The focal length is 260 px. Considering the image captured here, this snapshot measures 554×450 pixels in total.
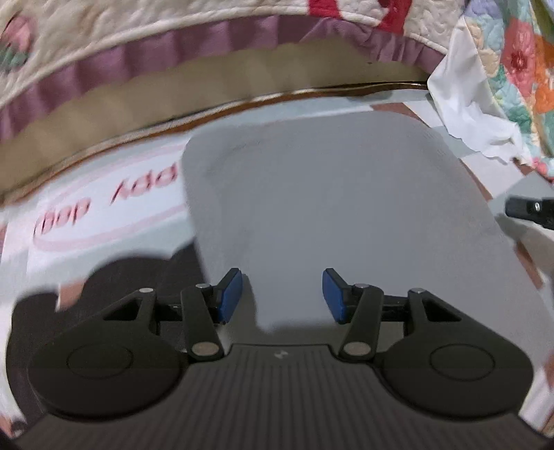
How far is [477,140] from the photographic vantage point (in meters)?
0.293

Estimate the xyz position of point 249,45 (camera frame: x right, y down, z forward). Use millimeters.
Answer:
(-36, -200, 254)

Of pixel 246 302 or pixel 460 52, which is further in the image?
pixel 460 52

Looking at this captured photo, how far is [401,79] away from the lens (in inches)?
14.69

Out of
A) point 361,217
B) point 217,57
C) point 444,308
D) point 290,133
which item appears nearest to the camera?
point 444,308

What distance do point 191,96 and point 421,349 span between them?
0.334m

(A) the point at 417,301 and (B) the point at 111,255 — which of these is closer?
(A) the point at 417,301

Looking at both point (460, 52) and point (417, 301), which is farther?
point (460, 52)

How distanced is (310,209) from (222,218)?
0.212ft

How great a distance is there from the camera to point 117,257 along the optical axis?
7.75 inches

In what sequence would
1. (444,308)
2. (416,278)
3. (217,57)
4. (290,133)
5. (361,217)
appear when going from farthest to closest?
(217,57) → (290,133) → (361,217) → (416,278) → (444,308)

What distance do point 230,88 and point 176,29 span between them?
111 millimetres

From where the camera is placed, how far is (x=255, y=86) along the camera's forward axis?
12.29 inches

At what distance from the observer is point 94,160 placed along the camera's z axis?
0.265 meters

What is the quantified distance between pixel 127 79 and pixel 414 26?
0.411 m

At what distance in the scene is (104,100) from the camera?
9.33 inches

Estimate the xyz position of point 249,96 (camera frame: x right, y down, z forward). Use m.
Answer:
(-0.041, -0.162, 0.322)

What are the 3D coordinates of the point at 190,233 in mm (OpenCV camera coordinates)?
(-76, 14, 213)

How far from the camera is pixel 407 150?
0.208 m

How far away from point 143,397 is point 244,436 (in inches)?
0.87

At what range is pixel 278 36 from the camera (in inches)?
10.01

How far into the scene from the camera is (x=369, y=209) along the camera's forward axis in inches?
7.15

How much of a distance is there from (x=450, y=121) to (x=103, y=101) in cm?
47.5
